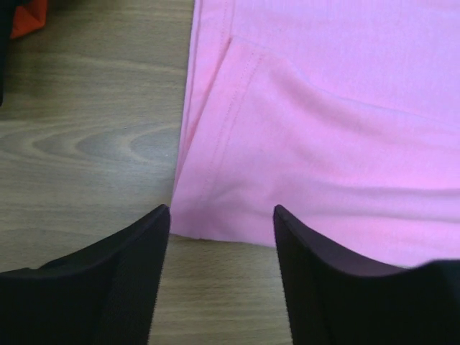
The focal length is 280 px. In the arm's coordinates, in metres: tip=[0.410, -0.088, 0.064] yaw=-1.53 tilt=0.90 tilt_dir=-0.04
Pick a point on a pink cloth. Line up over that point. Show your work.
Pink cloth: pixel (323, 114)
Going straight down, the gripper lands at: (216, 204)
Error right in the picture ≈ 0.077 m
Error up in the picture ≈ 0.064 m
Picture right, in the arm's axes = (cos(yaw), sin(yaw)) = (cos(-1.53), sin(-1.53)) = (0.041, -0.999)
Picture up, in the arm's axes = (-sin(yaw), cos(yaw)) = (0.999, 0.041)
Move = error right × picture right + error up × picture up = 0.077 × (0.041, -0.999) + 0.064 × (0.999, 0.041) = (0.067, -0.074) m
Goal = tip + move = (0.410, -0.088) + (0.067, -0.074) = (0.477, -0.162) m
Length of the move = √(0.067² + (-0.074)²) = 0.100 m
Lined up before the move (within 0.02 m)? 0.100 ≥ 0.02, so no
